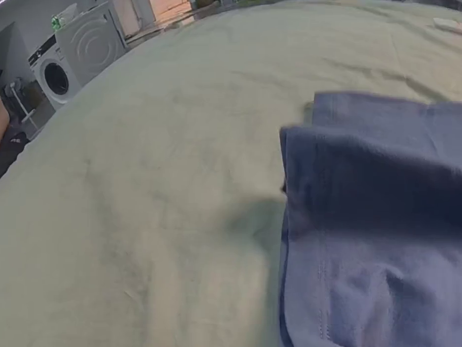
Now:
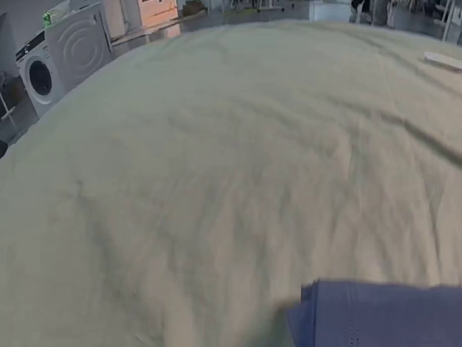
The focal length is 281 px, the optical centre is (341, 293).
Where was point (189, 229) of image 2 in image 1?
[182, 189]
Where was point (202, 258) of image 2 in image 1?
[191, 214]
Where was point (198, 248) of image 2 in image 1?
[188, 206]
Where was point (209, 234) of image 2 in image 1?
[200, 192]
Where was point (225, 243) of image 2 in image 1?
[214, 198]
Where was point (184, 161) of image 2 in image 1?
[183, 130]
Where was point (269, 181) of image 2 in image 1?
[262, 139]
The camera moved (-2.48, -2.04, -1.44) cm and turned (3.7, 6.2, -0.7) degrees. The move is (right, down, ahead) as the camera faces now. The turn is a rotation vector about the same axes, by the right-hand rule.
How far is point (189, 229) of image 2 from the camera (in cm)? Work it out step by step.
Match in image 1: (182, 189)
Lens distortion: too large to triangulate
Depth ~ 18.4 cm
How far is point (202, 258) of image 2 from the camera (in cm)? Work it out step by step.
Match in image 1: (191, 214)
Lens distortion: too large to triangulate
Depth ~ 17.3 cm
